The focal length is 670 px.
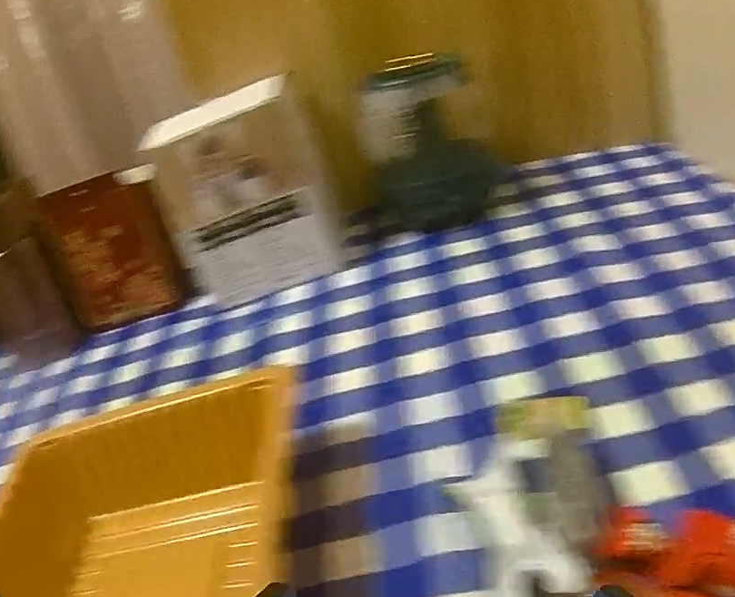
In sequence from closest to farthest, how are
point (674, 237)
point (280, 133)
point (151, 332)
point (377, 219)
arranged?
point (674, 237) → point (280, 133) → point (151, 332) → point (377, 219)

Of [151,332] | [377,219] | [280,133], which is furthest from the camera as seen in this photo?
[377,219]

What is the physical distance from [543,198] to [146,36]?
1157mm

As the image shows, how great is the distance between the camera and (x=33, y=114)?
1.50 m

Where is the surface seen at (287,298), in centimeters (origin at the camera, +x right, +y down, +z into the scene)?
(-7.6, -0.2, 64.8)

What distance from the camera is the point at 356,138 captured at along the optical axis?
0.74 metres

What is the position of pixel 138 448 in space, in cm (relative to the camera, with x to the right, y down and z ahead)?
(-15.4, 9.4, 42.8)

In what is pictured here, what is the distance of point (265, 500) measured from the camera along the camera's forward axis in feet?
1.02

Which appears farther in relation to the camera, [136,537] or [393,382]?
[393,382]

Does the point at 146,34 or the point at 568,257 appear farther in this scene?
the point at 146,34

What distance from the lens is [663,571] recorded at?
0.864 feet

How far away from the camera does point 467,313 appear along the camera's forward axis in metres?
0.53

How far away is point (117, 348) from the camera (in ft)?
2.19

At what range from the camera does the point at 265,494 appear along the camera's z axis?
316 mm

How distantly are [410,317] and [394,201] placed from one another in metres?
0.17

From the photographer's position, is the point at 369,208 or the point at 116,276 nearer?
the point at 116,276

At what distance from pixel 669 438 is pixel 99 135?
154.6cm

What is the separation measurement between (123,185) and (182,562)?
39.5 cm

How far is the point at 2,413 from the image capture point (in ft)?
2.08

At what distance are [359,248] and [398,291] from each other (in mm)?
116

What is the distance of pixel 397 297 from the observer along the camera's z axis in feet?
1.91

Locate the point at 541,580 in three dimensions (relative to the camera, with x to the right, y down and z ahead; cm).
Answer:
(7.7, 12.5, 27.8)

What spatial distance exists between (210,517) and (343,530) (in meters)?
0.10
